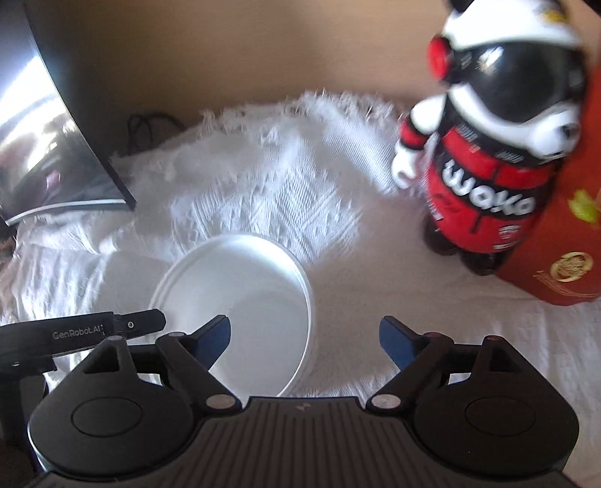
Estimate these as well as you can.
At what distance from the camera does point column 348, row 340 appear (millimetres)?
237
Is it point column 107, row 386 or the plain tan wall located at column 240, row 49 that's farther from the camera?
plain tan wall located at column 240, row 49
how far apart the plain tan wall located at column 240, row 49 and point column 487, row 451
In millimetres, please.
323
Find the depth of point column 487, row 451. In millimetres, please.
35
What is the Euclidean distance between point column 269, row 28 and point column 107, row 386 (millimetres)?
283
